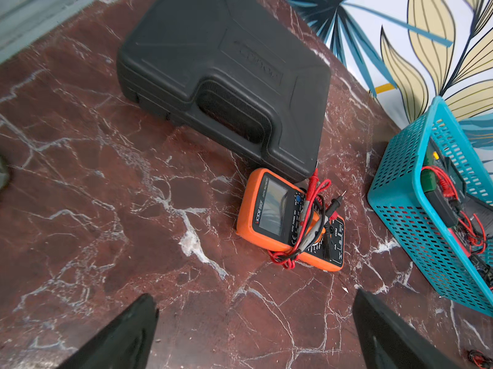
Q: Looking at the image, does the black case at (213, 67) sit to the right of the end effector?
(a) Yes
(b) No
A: b
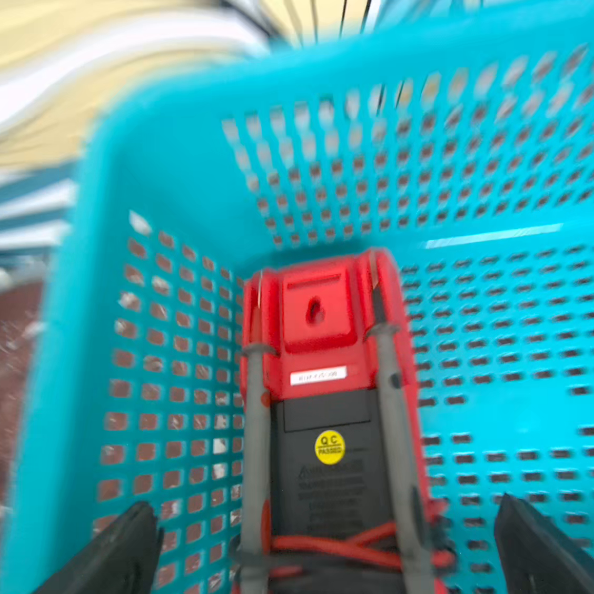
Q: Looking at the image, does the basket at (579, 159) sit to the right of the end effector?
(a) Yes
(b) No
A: a
